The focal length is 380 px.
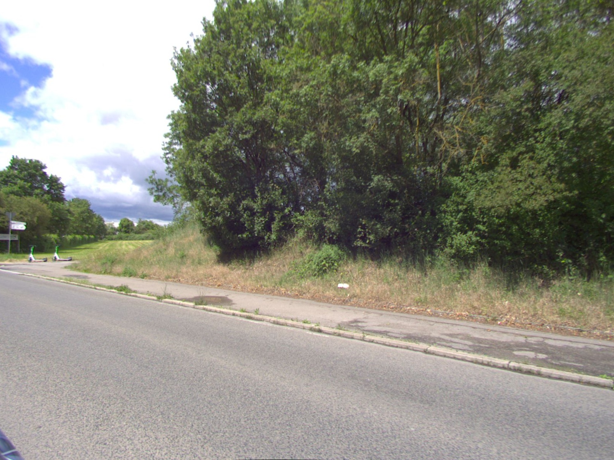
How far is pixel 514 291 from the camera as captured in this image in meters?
7.81

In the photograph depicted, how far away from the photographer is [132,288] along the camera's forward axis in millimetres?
12156

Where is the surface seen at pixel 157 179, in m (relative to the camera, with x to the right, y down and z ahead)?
(-8.54, -2.77, 21.33)

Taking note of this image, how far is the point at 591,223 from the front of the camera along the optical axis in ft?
26.4

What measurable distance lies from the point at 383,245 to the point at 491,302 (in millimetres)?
3319

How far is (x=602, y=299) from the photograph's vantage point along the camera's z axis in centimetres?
704

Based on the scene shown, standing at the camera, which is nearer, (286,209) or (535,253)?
(535,253)

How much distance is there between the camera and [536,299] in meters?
7.44

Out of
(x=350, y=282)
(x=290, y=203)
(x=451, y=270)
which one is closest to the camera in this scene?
(x=451, y=270)

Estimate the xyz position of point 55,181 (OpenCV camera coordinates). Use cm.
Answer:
(-4379, -822, 6387)

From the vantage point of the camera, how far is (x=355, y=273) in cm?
1038

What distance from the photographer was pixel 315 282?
10459 mm

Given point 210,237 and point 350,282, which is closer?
point 350,282

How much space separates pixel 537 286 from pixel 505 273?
2.51 ft

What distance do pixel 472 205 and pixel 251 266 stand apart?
7.04 m

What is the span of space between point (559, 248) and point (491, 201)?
181 centimetres

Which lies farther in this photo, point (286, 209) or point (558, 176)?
point (286, 209)

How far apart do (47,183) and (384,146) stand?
68417 millimetres

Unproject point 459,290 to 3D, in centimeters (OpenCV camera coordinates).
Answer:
(322, 125, 837)

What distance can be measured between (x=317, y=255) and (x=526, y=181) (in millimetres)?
5505

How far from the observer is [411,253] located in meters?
10.2

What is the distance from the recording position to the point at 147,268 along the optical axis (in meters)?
15.2

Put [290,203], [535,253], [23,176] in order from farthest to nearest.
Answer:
[23,176], [290,203], [535,253]
